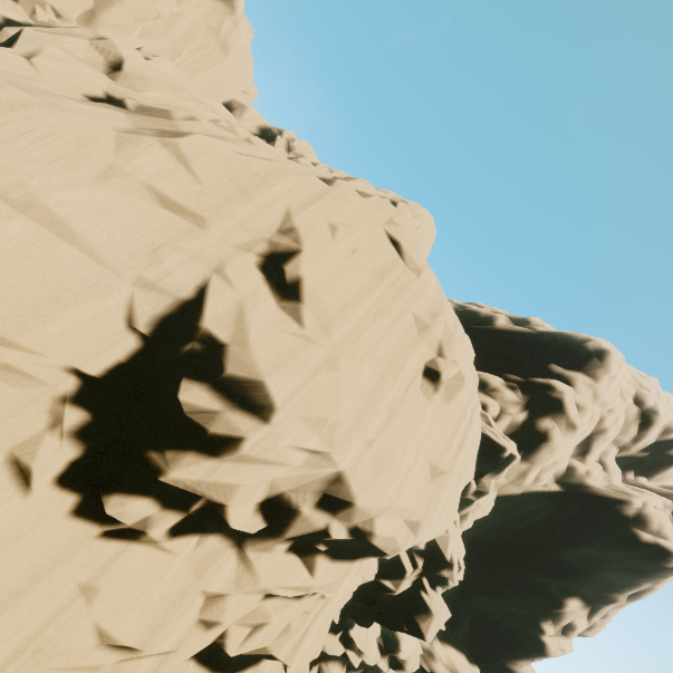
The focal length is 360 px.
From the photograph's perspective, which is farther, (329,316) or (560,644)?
(560,644)

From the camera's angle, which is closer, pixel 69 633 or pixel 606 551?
pixel 69 633

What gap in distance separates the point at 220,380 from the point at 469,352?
10013 millimetres

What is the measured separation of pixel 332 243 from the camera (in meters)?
9.30

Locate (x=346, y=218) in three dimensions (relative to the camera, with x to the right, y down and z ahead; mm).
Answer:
(269, -3276, 9893)

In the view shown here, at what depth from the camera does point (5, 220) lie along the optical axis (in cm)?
556

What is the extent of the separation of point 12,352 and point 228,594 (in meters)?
6.33

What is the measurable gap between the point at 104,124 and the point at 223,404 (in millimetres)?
5444

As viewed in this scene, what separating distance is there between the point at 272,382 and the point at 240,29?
34.1m

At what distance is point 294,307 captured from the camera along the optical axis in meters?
8.50

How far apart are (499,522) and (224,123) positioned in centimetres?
3189

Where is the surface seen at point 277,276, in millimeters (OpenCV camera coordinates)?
(-1437, -1461, 8623)

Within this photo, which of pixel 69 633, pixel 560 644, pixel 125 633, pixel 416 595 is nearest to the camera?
pixel 69 633

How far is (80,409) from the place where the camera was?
21.4 feet

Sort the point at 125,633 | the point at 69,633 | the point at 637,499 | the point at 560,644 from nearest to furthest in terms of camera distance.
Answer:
the point at 69,633 < the point at 125,633 < the point at 637,499 < the point at 560,644

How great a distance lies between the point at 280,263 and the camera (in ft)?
28.1

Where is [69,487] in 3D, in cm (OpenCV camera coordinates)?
(-475, 267, 628)

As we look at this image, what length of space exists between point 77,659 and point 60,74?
12321 mm

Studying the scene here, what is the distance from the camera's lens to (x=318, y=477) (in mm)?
7694

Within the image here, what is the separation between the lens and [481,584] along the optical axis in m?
30.1

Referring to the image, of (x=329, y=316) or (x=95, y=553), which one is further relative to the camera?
(x=329, y=316)

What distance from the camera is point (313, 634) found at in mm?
9585

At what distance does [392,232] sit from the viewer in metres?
11.5
